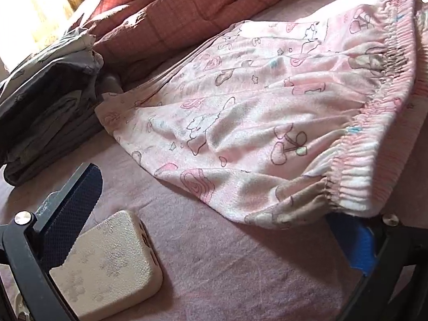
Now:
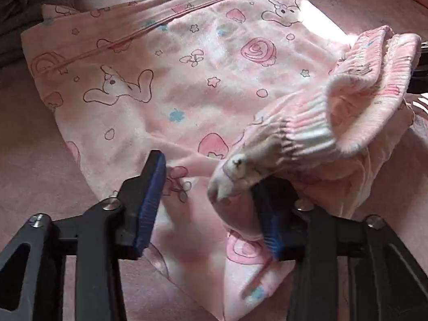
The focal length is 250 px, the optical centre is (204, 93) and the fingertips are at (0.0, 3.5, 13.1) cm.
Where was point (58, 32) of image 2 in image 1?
[112, 103]
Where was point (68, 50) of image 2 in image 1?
[119, 109]
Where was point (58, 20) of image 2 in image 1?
[111, 98]
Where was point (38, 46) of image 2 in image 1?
[103, 111]
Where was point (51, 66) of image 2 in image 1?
[111, 118]
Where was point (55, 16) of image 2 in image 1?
[109, 96]
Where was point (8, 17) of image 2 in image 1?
[88, 108]
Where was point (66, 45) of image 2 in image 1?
[118, 107]
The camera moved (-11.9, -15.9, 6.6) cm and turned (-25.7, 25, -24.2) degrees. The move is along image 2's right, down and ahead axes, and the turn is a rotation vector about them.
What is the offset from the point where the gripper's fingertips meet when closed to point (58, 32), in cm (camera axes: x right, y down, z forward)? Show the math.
Match in image 1: (112, 103)
Lens distortion: large, but it has little effect on this depth
Without the rotation = (112, 103) rotated by (25.7, -25, 24.2) degrees = (-39, -127)
Disparity in y = -127 - 32 = -159 px
Pixels from centre = -127 - 93 = -220 px
Depth = (focal length * move down - pixels from centre * move ahead) / disparity = (250 * (-15.9) - (-220) * 6.6) / (-159) = (-3975 - (-1452)) / (-159) = -2523 / (-159) = 15.9 cm
Right of the camera ≈ -10.9 cm
Down from the camera ≈ -4.5 cm
Offset = (right, down, depth) - fingertips = (-10.9, -4.5, 15.9) - (0.0, 3.5, 13.1) = (-10.9, -8.0, 2.8) cm
Between the fingers? no
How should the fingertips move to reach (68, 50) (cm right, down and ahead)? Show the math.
Match in image 1: (119, 109)
Lens distortion: large, but it has little effect on this depth
Without the rotation = (119, 109) rotated by (25.7, -25, 24.2) degrees = (-27, -109)
Disparity in y = -109 - 50 = -159 px
Pixels from centre = -109 - 93 = -202 px
Depth = (focal length * move down - pixels from centre * move ahead) / disparity = (250 * (-15.9) - (-202) * 6.6) / (-159) = (-3975 - (-1333.2)) / (-159) = -2641.8 / (-159) = 16.6 cm
Right of the camera ≈ -10.2 cm
Down from the camera ≈ -3.2 cm
Offset = (right, down, depth) - fingertips = (-10.2, -3.2, 16.6) - (0.0, 3.5, 13.1) = (-10.2, -6.7, 3.5) cm
Between the fingers? no
